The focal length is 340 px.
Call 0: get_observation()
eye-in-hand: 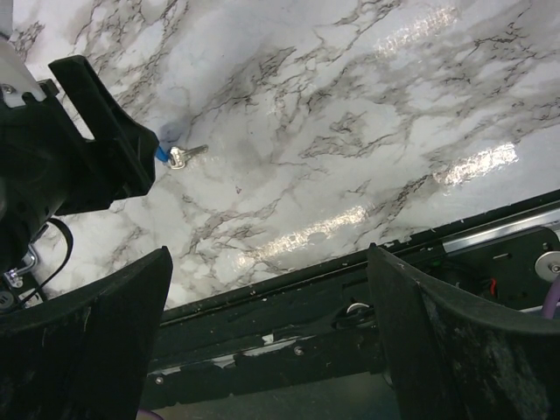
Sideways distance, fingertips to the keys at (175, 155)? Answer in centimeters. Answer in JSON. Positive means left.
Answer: {"left_cm": 11.4}
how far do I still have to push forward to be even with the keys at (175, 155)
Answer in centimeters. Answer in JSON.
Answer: {"result_cm": 22.2}
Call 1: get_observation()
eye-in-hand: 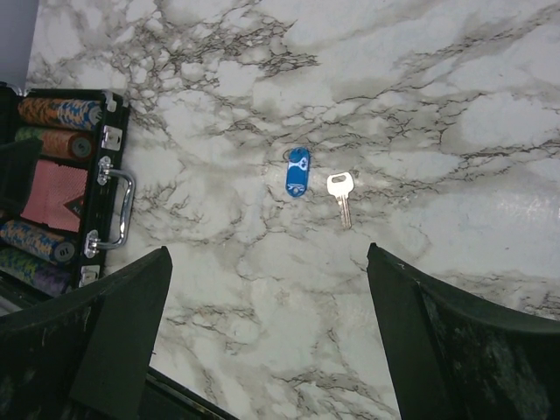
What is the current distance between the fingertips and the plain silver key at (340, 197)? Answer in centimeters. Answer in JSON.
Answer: {"result_cm": 18.6}
